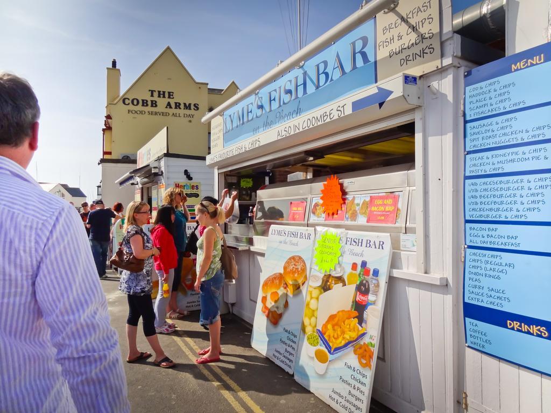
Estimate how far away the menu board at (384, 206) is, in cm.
310.5
